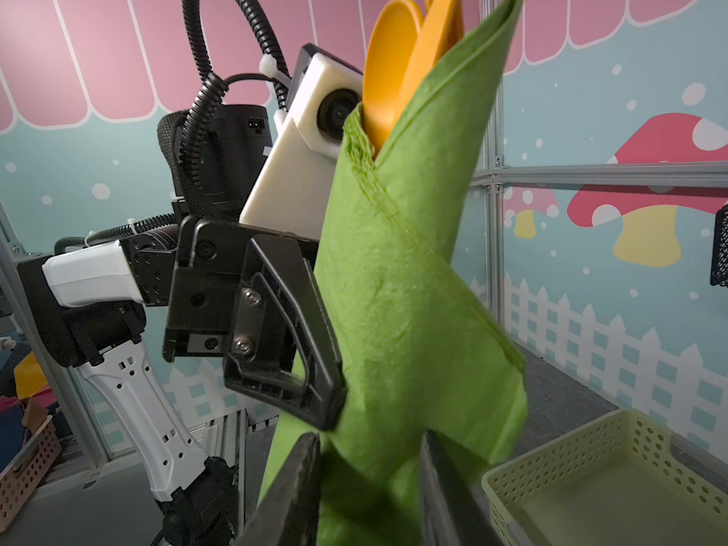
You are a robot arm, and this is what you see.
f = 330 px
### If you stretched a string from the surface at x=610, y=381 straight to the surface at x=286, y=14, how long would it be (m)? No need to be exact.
About 0.96m.

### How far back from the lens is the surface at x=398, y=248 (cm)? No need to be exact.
About 8cm.

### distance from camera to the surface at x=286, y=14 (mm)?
About 636mm.

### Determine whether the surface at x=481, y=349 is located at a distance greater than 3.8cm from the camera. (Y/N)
Y.

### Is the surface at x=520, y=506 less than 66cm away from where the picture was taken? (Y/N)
Y.

